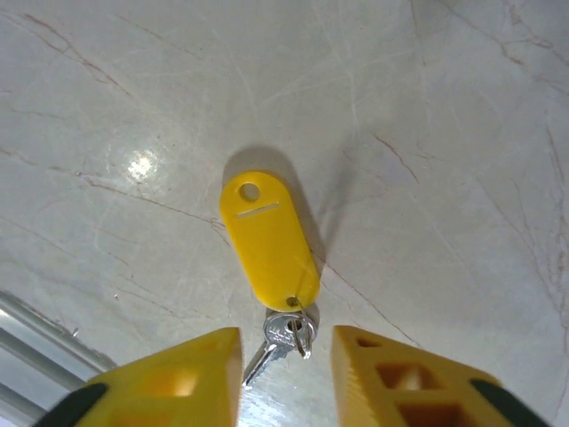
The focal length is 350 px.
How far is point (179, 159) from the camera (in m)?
0.102
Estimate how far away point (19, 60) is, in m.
0.096
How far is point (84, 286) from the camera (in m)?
0.124
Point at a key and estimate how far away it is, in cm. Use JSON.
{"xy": [279, 325], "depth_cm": 12.2}
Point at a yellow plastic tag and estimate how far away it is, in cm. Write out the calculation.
Position in the image: (260, 217)
Edge pixels: (238, 255), (301, 228)
Apparent size = √((301 - 238)² + (255 - 228)²) = 69 px
True size ≈ 2.2 cm
Distance = focal length · true size / apparent size = 350 · 2.2 / 69 = 11.2 cm
